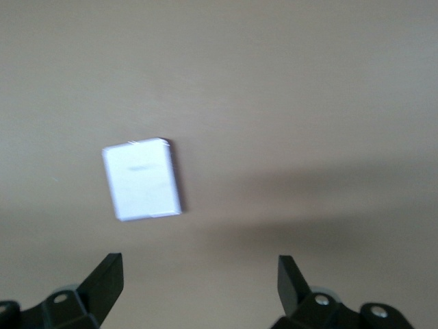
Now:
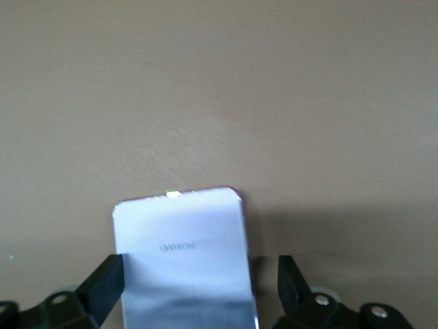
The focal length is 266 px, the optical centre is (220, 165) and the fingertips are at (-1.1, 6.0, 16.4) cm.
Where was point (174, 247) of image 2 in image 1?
[136, 170]
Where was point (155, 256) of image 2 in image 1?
[127, 175]
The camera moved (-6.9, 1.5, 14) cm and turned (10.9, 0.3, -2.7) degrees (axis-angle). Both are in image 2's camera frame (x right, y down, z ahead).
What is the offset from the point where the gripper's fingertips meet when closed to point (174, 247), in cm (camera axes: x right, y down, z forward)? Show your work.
In image 1: (136, 170)
Lens distortion: small
With the camera's turn undone = (136, 170) rotated by (-10.9, -0.3, 2.7) degrees = (131, 217)
Shift in x = 131 - 174 = -43 px
Pixels from centre = 131 - 220 = -89 px
Depth = (focal length * move right - pixels from centre * move ahead) / shift = (266 * (-6.9) - (-89) * 14) / (-43) = (-1835.4 - (-1246)) / (-43) = -589.4 / (-43) = 13.7 cm
Right of the camera = (x - centre x) * depth / focal length = (174 - 220) * 13.7 / 266 = -2.4 cm
Down from the camera = (y - centre y) * depth / focal length = (247 - 165) * 13.7 / 266 = 4.2 cm
From the fingertips = (right, down, depth) - fingertips = (-2.4, 4.2, 13.7) - (-1.1, 6.0, 16.4) = (-1.3, -1.8, -2.7) cm
Would the fingertips close on that exact spot? no
